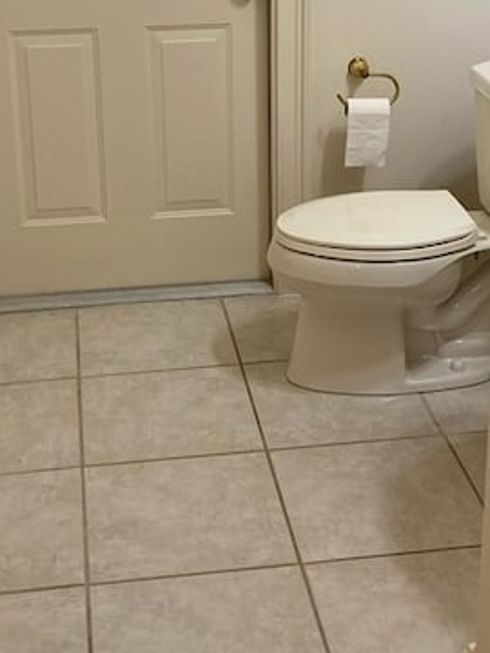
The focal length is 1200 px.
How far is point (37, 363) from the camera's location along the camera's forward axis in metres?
3.13

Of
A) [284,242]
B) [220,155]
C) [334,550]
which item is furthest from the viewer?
[220,155]

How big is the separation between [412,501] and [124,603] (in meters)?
0.65

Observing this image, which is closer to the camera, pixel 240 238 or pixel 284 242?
pixel 284 242

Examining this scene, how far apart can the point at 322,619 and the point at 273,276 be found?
56.4 inches

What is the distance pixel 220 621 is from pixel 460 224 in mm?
1130

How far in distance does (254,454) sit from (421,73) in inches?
48.3

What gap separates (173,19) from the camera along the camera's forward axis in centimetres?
317

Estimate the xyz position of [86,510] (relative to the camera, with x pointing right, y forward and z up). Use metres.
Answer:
(-0.33, 2.53, -0.37)

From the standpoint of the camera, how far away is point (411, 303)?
286cm

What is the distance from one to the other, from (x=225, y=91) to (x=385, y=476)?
1.21 metres

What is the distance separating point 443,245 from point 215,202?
85 cm

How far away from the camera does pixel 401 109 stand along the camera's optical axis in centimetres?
331

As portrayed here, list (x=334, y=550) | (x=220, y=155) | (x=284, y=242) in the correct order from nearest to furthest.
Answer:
(x=334, y=550) < (x=284, y=242) < (x=220, y=155)

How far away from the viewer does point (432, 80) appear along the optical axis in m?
3.29

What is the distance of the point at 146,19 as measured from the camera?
3165 millimetres

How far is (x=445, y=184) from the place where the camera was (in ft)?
11.3

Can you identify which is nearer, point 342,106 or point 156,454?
point 156,454

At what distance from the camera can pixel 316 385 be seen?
2958 millimetres

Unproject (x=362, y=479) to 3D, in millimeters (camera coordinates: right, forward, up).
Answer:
(250, 2619, -323)

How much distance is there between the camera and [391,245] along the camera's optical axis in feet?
8.97

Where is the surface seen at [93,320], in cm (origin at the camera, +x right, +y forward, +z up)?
(-42, 336, 2)

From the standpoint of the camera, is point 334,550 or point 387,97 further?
point 387,97
